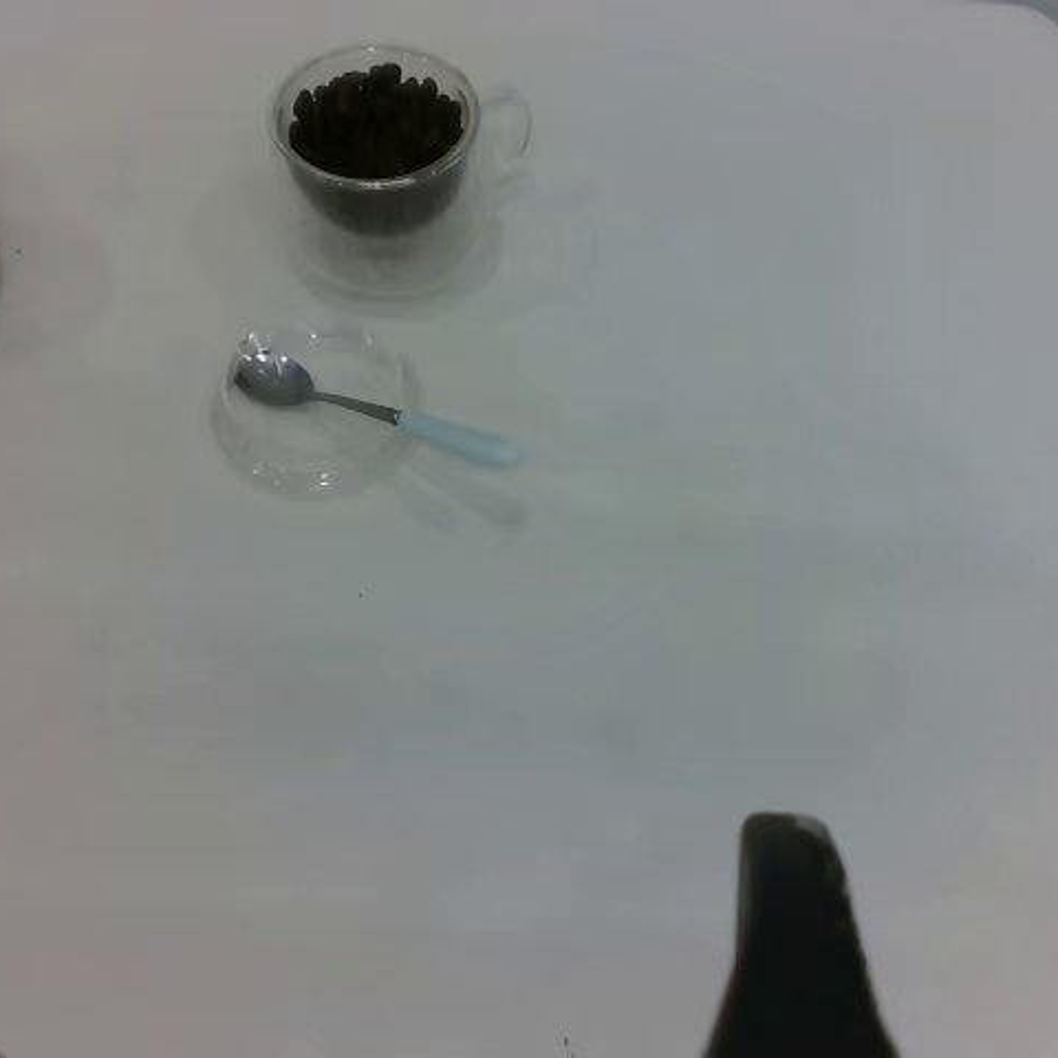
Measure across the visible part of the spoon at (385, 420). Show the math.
Actual size ≈ 12.1 cm
Edges: (241, 362), (498, 466)
Apparent size = √((498 - 241)² + (466 - 362)²) = 277 px
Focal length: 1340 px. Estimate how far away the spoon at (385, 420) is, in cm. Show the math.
Depth = focal length · actual size / apparent size = 1340 · 12.1 / 277 = 58.5 cm
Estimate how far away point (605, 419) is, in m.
0.574
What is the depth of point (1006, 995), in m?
0.453
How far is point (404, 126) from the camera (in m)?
0.575
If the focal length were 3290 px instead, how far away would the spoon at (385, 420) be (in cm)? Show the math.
Depth = focal length · actual size / apparent size = 3290 · 12.1 / 277 = 143.7 cm
